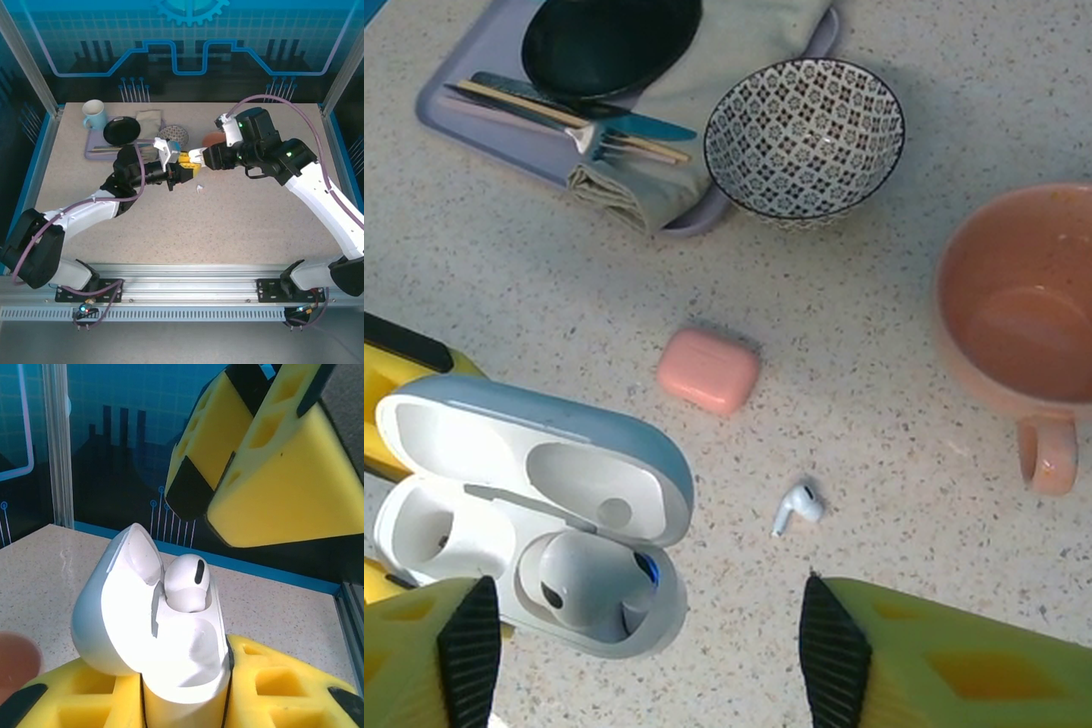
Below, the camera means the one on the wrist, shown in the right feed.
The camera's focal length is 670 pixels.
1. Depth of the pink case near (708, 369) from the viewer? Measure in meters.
0.404
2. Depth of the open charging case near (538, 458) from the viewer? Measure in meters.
0.111
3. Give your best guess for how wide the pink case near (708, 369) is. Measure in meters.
0.058
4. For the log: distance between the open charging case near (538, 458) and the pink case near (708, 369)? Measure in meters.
0.299
